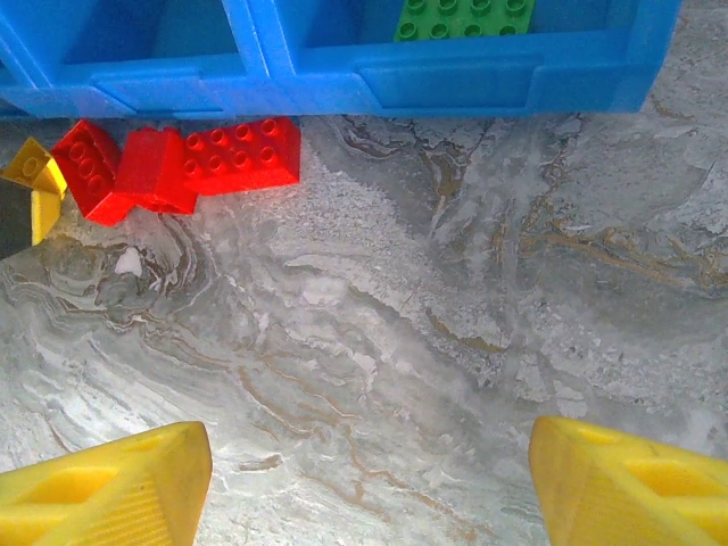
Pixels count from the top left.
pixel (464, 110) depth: 7.8 inches
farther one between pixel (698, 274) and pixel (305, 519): pixel (305, 519)
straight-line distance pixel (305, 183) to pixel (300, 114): 1.5 inches
